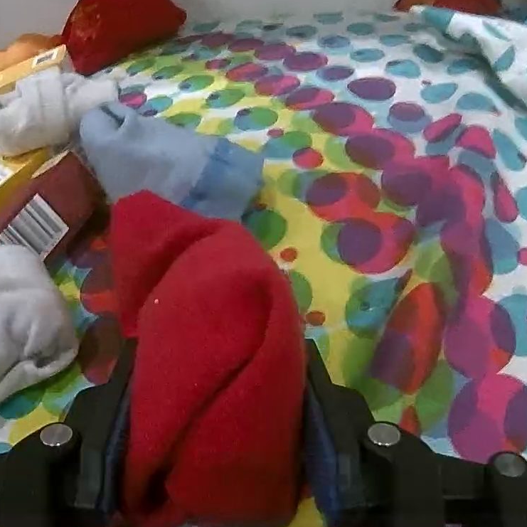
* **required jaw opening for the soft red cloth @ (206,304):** 3.8cm
